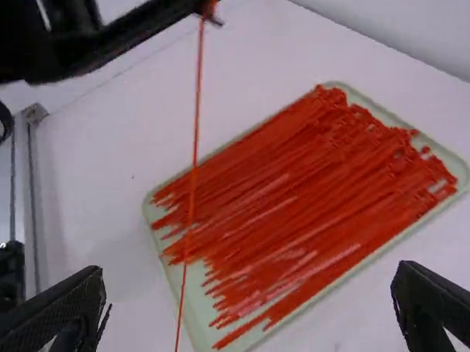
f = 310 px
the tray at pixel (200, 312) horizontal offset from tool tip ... left 2.2 in
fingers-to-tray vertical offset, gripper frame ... down 8.9 in
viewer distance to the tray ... 13.6 in
